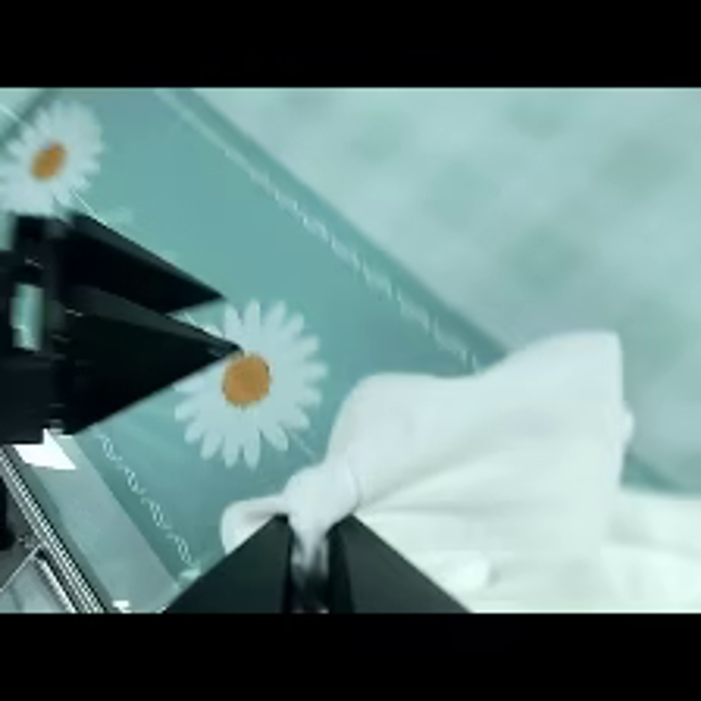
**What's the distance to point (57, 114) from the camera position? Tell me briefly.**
Around 64.8 centimetres.

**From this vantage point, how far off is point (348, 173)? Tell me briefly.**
Roughly 49.8 centimetres.

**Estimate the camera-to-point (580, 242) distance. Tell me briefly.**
41.4 centimetres from the camera.

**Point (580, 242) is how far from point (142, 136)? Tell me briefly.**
It comes to 37.2 centimetres.

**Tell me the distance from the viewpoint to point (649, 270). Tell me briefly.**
Depth: 39.4 centimetres.

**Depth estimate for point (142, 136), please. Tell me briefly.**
Point (142, 136) sits about 60.2 centimetres away.

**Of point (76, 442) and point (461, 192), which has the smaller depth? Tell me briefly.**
That's point (461, 192).

